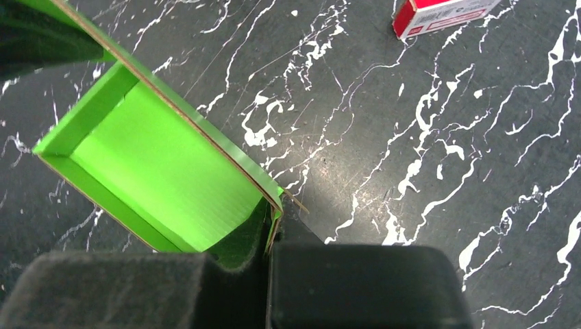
range the surface at column 455, row 178 to the surface at column 88, row 203 ... 11 in
the surface at column 455, row 178 depth from viewpoint ... 9 in
the surface at column 62, row 143 depth from viewpoint ... 8 in
the surface at column 260, row 212 compared to the surface at column 143, row 18, nearer ... the surface at column 260, row 212
camera range to the surface at column 88, row 203 ... 9 in
